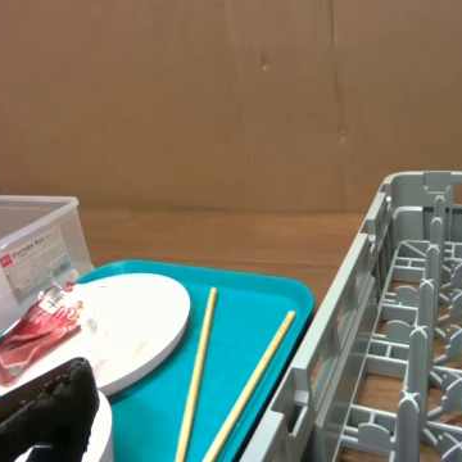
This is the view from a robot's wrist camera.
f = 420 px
> How far to the side of the end effector does the teal tray located at [258, 297] lie?
39 mm to the left
> Which way, and how far, should the hand shift sideways to be centered on the plate located at [137, 302]?
172 mm to the left
> which way to nudge the arm for the red wrapper located at [46, 326], left or right
left
> Along the tool's pointing axis, how far past the tip is the teal tray located at [258, 297]?
310 mm
> what is distance of the red wrapper located at [46, 326] to the camera
407 mm
> Project the fingertip-to-plate located at [137, 302] vector onto the approach axis: how long is it?
310 mm
